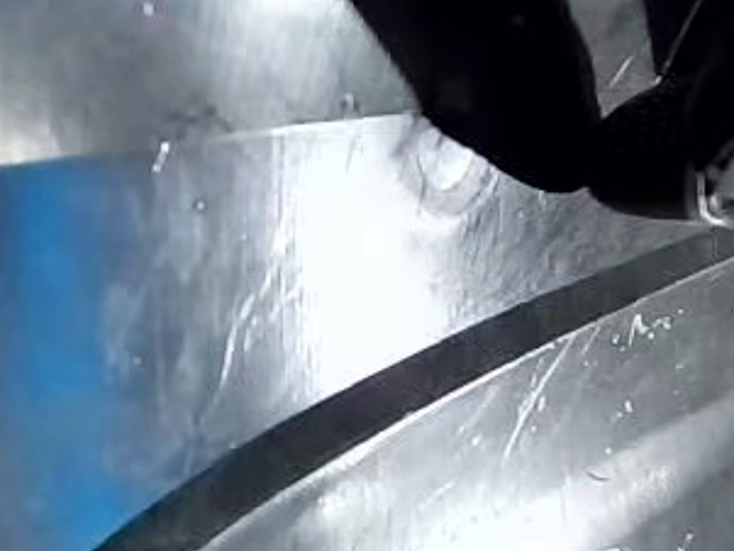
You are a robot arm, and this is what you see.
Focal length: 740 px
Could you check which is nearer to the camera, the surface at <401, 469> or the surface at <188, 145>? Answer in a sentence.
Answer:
Between the surface at <401, 469> and the surface at <188, 145>, the lens is nearest to the surface at <188, 145>.
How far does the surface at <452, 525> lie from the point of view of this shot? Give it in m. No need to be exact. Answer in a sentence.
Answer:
From the viewpoint of this photo, the surface at <452, 525> is 0.16 metres away.
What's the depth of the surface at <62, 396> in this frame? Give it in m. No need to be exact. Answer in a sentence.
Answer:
As far as I can tell, the surface at <62, 396> is 0.10 metres from the camera.
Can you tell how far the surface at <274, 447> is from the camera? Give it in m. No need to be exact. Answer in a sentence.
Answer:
Relative to the camera, the surface at <274, 447> sits at a depth of 0.13 metres.
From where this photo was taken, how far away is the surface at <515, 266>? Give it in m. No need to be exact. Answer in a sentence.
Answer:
As far as I can tell, the surface at <515, 266> is 0.16 metres from the camera.
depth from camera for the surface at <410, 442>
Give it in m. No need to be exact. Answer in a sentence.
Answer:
The camera sees the surface at <410, 442> at a depth of 0.15 metres.
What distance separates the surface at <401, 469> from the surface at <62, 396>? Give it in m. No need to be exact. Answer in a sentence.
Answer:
The surface at <401, 469> and the surface at <62, 396> are 0.07 metres apart.
